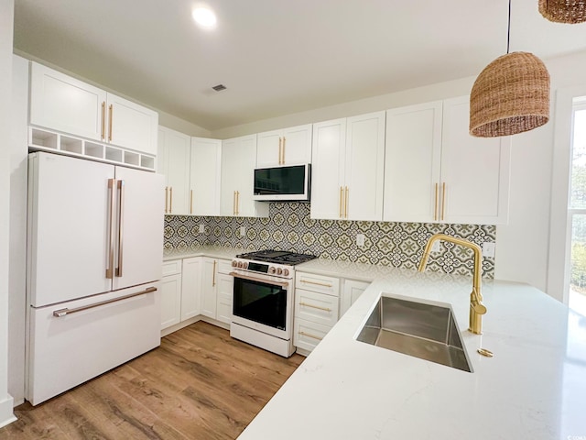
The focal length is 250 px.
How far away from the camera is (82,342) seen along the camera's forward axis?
1.97 m

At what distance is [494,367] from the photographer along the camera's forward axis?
32.9 inches

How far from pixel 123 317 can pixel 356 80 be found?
3.05m

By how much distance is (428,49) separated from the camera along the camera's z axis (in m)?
1.91

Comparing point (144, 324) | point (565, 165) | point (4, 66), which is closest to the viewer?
point (4, 66)

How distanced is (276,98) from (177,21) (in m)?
1.26

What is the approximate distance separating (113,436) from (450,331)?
2.13 m

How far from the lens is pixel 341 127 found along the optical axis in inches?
100

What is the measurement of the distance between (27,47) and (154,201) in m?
1.50

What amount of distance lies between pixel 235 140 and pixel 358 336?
2.80 m

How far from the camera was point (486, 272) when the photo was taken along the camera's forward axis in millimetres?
2203

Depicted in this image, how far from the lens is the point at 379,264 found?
104 inches

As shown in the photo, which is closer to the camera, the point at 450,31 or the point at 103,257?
the point at 450,31

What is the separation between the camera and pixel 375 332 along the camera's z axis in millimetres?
1541

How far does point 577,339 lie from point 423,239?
1.43 m

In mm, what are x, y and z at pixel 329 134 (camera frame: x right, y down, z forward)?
(376, -891, 2607)

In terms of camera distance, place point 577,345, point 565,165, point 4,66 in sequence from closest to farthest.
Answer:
point 577,345
point 4,66
point 565,165

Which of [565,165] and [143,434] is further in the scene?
[565,165]

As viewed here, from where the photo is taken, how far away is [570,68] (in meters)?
1.98

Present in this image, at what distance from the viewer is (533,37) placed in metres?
1.76

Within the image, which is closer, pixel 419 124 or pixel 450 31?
pixel 450 31

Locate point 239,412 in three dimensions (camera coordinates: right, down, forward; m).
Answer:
(-0.38, 1.38, 1.79)

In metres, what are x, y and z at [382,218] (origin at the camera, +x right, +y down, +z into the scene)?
(0.83, -0.01, 2.34)
